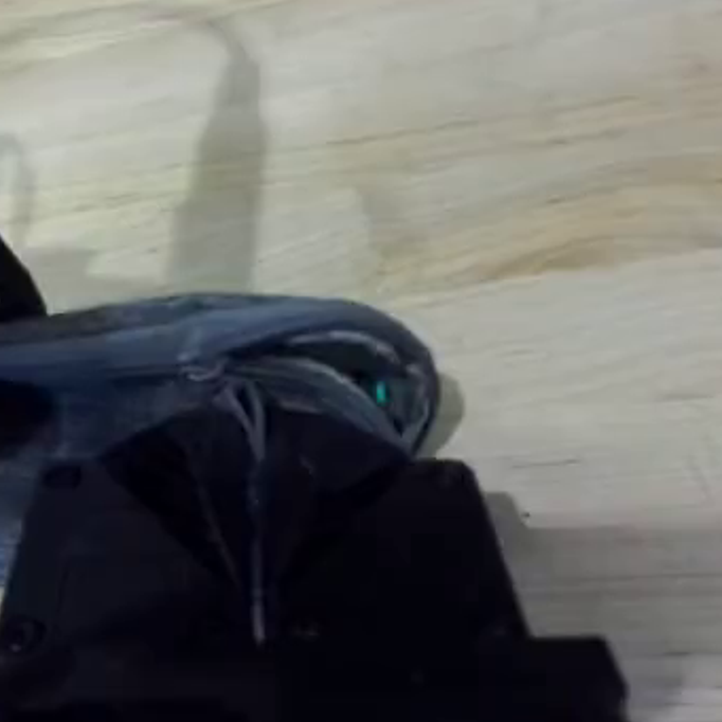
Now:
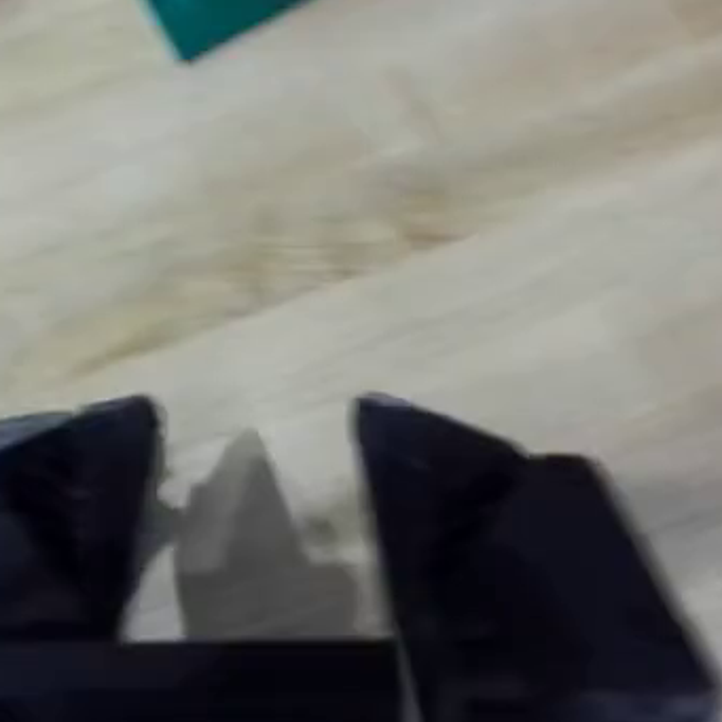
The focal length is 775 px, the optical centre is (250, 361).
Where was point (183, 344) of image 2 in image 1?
[622, 267]
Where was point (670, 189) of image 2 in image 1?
out of view
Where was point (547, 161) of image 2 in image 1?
out of view
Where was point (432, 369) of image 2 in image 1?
out of view
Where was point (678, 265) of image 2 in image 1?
out of view
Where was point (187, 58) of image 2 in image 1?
out of view
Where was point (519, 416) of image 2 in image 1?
out of view
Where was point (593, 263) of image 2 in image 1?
out of view
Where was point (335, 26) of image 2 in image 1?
out of view
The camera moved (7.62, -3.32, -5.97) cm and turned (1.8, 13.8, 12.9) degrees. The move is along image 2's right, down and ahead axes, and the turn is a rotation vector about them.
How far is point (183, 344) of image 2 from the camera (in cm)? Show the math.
Same point in image 1: (622, 267)
Lens distortion: small
Without the rotation = (622, 267) rotated by (-1.8, -13.8, -12.9) degrees = (388, 243)
Shift in x = 388 − 183 = 205 px
Pixels from centre = 388 − 250 = 138 px
Depth = (focal length × move right − pixels from centre × move ahead) ÷ shift = (775 × 7.62 − 138 × (-5.97)) ÷ 205 = (5905.5 − (-823.86)) ÷ 205 = 6729.36 ÷ 205 = 32.8 cm
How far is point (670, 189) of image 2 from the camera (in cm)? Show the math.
Same point in image 1: out of view, so can't triangulate
Depth by eye ≈ 31.5 cm
